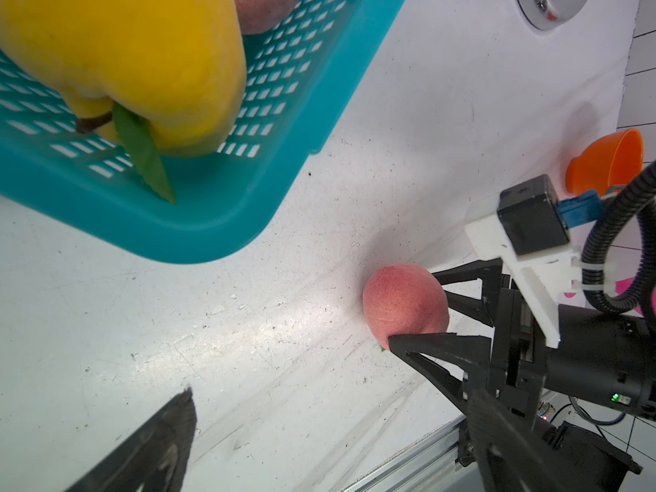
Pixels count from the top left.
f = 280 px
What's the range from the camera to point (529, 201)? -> 5.7 inches
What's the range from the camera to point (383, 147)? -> 10.0 inches
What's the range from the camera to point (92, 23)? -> 3.0 inches
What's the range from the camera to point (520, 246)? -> 6.2 inches
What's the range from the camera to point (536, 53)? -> 13.1 inches
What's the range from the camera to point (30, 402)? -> 6.4 inches
